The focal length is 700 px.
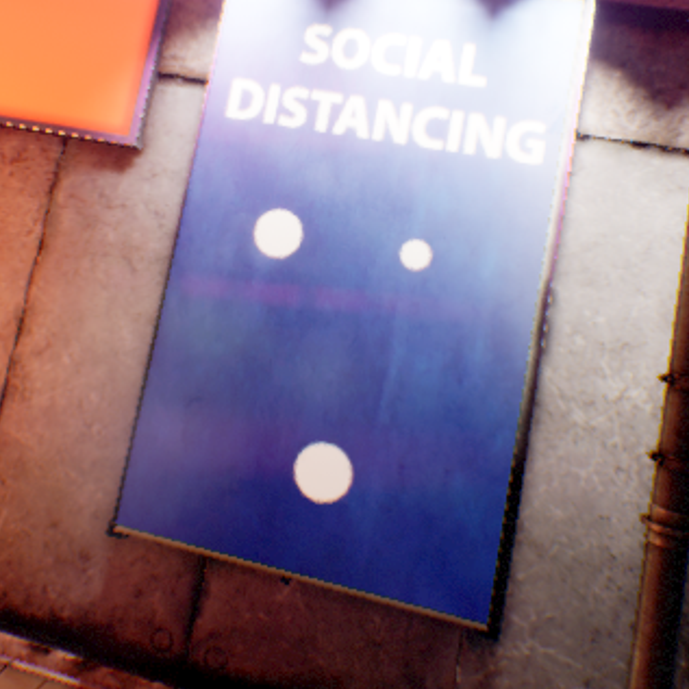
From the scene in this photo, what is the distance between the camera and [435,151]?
16.0 feet

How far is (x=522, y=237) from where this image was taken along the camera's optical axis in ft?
16.0

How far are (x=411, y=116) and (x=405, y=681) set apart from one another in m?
4.16

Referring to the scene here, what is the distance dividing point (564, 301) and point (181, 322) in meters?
2.92

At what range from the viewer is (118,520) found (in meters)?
5.21

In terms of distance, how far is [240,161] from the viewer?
500 centimetres

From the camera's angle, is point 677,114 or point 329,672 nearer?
point 677,114

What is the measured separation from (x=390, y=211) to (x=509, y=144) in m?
0.97

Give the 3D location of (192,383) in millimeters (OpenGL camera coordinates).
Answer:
(-1110, -246, -5115)

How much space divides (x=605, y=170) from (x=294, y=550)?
3.65m

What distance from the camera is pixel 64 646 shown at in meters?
5.90

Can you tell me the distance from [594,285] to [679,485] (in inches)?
73.0

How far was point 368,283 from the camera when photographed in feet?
16.3

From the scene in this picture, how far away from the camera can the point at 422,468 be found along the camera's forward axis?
5.01 meters

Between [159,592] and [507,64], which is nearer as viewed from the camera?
[507,64]

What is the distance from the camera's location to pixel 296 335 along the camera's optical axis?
198 inches

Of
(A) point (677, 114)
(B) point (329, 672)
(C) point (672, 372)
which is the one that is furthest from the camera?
(B) point (329, 672)

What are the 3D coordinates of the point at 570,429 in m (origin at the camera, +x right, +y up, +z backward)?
(1.68, -0.57, -5.59)

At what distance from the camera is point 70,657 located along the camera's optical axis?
5844mm

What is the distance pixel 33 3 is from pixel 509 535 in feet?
18.9

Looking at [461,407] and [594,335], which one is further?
[594,335]

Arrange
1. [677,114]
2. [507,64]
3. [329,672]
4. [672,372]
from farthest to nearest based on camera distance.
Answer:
[329,672], [677,114], [507,64], [672,372]

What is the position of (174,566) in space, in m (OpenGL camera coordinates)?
(-1.37, -1.69, -5.90)
